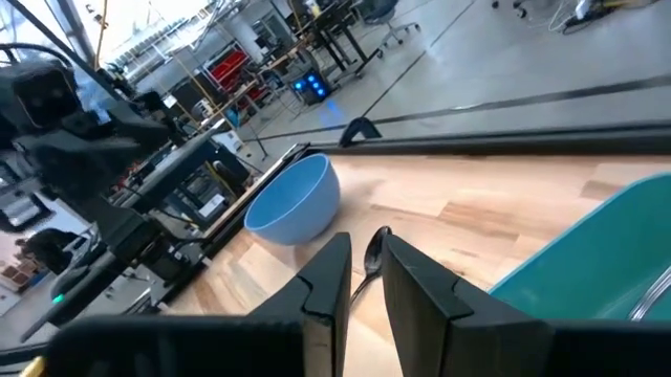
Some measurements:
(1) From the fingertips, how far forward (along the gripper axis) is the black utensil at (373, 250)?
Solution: Approx. 8.6 in.
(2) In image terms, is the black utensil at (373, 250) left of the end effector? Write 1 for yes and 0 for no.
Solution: 0
